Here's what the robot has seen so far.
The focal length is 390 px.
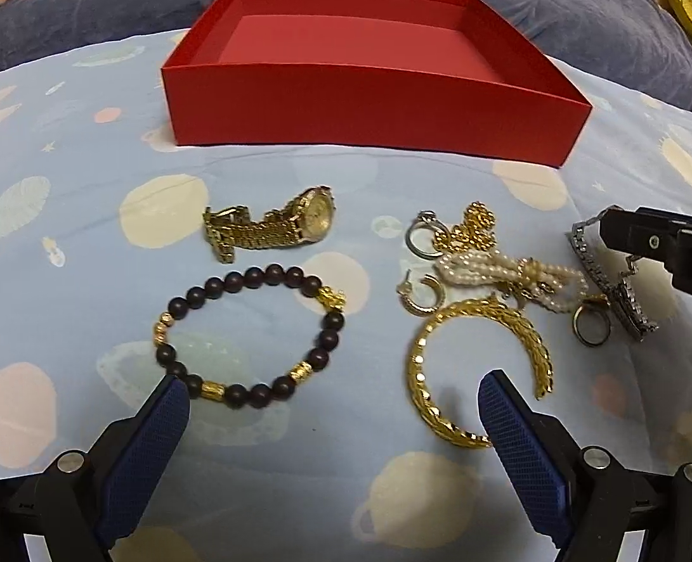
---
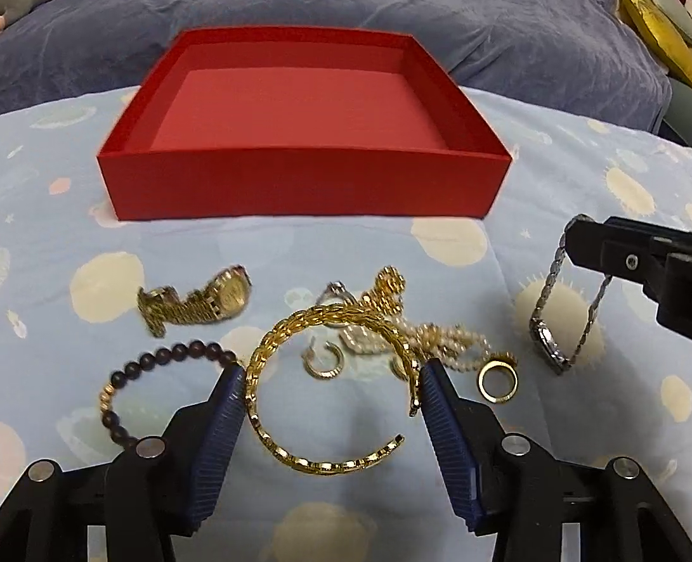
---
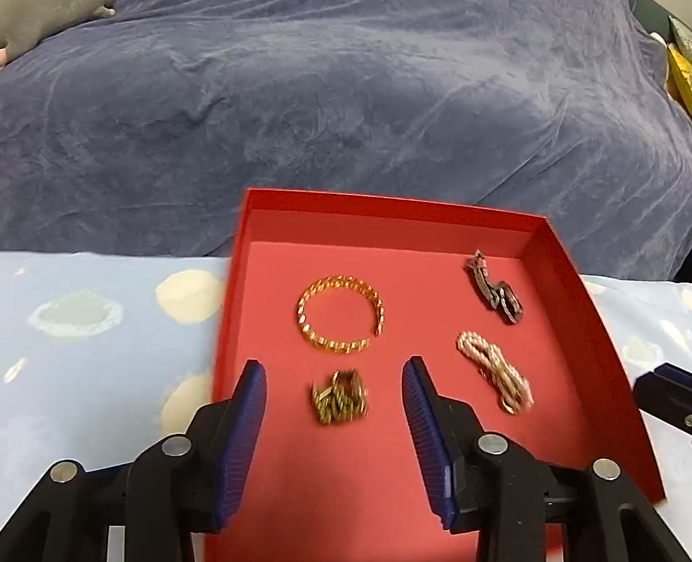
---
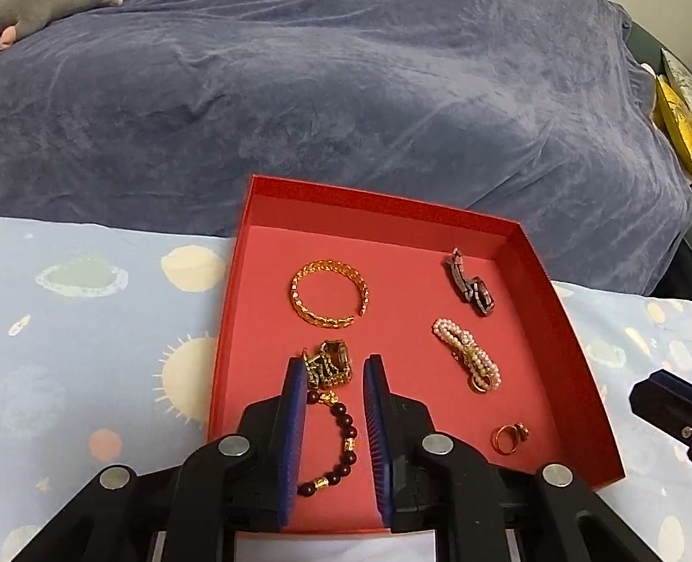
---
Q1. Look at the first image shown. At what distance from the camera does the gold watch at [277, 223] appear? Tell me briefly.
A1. The gold watch at [277, 223] sits about 0.157m away.

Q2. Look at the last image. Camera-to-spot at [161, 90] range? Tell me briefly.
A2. It's about 0.597m away.

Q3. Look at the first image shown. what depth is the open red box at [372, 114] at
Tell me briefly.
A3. Roughly 0.192m from the viewpoint.

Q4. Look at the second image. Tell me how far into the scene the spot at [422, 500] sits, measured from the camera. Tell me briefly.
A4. Estimated at 0.140m.

